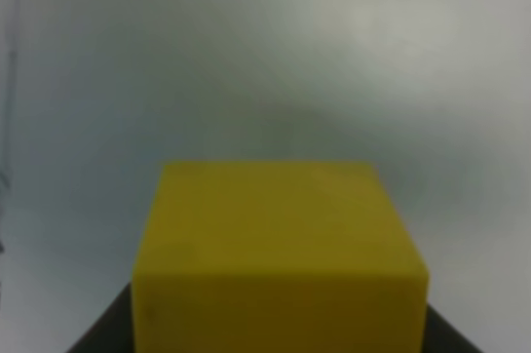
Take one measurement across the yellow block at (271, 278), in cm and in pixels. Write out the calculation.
Real size ≈ 4.0 cm
Endpoints: (133, 278), (427, 278)
Apparent size = 427 - 133 = 294 px
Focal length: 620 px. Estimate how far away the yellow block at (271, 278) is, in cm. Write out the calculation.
Depth = focal length · real size / apparent size = 620 · 4.0 / 294 = 8.4 cm
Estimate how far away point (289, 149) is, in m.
0.148
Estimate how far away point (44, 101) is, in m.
0.144
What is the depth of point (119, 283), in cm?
16.0
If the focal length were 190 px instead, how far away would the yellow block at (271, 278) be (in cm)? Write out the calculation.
Depth = focal length · real size / apparent size = 190 · 4.0 / 294 = 2.6 cm
